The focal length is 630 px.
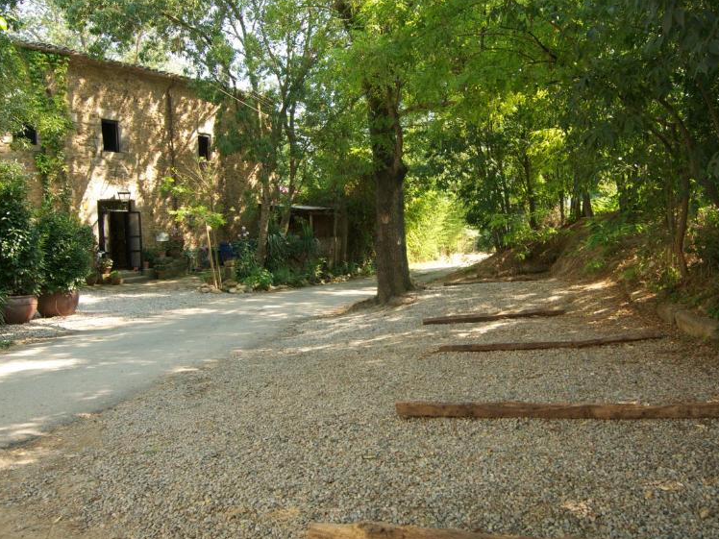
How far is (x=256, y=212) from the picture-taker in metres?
20.5

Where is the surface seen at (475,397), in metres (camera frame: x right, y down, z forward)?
(0.84, 0.92, 4.48)

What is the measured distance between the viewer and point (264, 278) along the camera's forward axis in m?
16.3

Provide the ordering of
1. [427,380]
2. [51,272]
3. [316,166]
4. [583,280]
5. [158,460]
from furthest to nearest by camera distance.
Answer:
[316,166] > [51,272] > [583,280] > [427,380] > [158,460]

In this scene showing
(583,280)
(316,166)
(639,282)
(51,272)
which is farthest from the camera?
(316,166)

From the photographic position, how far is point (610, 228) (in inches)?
273

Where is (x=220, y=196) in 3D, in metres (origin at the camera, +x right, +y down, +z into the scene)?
(-4.42, -2.35, 20.53)

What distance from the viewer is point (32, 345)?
9.03m

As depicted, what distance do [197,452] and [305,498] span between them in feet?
3.83

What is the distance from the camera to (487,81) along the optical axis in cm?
654

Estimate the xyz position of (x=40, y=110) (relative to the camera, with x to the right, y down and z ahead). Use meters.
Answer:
(-6.77, -3.40, 13.92)

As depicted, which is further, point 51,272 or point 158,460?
point 51,272

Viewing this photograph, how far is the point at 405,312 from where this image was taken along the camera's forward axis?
950 centimetres

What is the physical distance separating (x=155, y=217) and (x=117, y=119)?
292cm

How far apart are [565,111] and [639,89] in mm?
873

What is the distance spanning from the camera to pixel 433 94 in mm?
7379

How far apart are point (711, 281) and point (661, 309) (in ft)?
1.91

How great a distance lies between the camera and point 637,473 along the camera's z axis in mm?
2984

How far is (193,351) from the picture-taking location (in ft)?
26.5

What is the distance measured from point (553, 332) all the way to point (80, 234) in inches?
369

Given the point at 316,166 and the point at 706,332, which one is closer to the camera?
the point at 706,332

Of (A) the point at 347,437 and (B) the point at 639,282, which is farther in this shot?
(B) the point at 639,282

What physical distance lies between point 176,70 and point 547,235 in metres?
21.7
